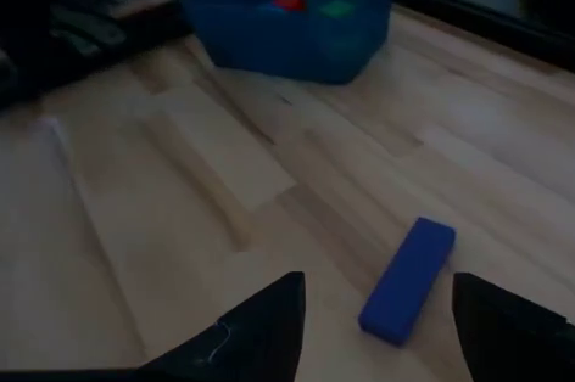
Can you confirm the blue bar lies to the right of the end effector?
yes

How far forward is the blue bar, measured from the fingertips along where the gripper points (cm)?
That'd be 8.9 centimeters.

